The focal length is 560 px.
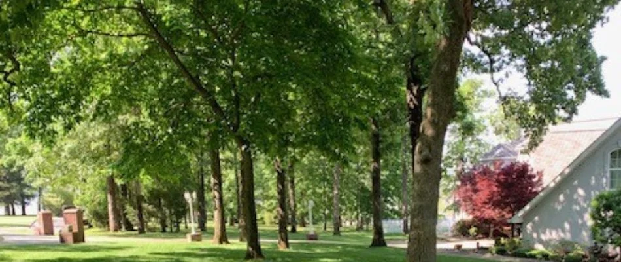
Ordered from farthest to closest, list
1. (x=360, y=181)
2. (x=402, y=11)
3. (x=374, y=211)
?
(x=360, y=181), (x=374, y=211), (x=402, y=11)

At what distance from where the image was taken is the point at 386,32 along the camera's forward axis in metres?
15.8

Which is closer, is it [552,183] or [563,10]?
[563,10]

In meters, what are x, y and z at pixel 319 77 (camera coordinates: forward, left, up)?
(12.15, -0.20, 1.15)

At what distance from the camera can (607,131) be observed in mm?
22203

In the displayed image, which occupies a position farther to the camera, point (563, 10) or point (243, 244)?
point (243, 244)

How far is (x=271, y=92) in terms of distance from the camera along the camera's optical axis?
12664 millimetres

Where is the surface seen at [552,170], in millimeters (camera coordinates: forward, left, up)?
(32594, -13973, -2282)

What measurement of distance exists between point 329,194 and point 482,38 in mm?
38608

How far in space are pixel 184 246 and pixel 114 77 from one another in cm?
641

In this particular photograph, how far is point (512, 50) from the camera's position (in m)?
15.4

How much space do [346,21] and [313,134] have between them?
268cm

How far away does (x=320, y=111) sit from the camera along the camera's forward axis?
1358 centimetres

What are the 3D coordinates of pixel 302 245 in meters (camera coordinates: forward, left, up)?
(22.50, 0.33, -4.54)

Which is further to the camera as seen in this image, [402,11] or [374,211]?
[374,211]

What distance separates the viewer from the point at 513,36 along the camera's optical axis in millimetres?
14570

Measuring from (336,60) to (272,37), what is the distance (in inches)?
58.0

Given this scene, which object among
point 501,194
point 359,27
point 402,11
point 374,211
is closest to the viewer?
point 402,11

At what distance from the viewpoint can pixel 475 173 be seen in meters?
30.6

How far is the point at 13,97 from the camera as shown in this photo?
14.2 meters

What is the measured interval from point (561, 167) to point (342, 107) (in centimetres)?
2352

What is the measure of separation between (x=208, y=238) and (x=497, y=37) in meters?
17.1

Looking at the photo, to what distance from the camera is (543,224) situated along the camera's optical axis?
24469 millimetres
